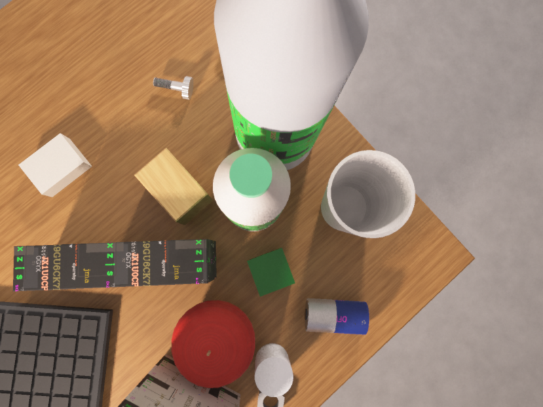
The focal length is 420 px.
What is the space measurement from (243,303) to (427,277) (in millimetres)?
202

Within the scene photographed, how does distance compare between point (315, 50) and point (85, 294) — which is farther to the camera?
point (85, 294)

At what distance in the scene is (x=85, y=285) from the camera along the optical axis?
1.209 feet

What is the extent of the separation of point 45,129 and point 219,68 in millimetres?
203

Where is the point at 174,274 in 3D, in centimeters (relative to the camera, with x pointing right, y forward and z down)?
(-8.5, 37.2, 6.3)

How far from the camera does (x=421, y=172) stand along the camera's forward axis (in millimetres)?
1180

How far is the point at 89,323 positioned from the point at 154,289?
0.070 metres

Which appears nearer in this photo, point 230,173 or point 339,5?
point 339,5

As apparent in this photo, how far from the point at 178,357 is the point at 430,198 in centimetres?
96.4

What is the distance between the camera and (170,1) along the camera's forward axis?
48.4 cm

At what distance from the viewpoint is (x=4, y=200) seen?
1.485ft

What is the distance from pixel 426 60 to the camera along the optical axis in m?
1.218

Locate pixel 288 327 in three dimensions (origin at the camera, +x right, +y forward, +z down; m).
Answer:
(0.018, 0.446, 0.131)

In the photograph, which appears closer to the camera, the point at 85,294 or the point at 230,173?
the point at 230,173

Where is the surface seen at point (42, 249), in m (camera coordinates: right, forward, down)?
(-0.202, 0.371, 0.040)

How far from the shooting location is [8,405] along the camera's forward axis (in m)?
0.413

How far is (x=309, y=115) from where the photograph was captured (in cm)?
28.2

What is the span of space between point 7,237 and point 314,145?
34.4cm

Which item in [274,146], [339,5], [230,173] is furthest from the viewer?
[274,146]

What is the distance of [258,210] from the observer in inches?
12.85

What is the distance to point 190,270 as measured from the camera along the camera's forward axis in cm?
37.3

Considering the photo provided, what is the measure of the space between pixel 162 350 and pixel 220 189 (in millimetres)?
210

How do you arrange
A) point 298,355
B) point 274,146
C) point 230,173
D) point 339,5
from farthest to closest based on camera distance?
point 298,355, point 274,146, point 230,173, point 339,5
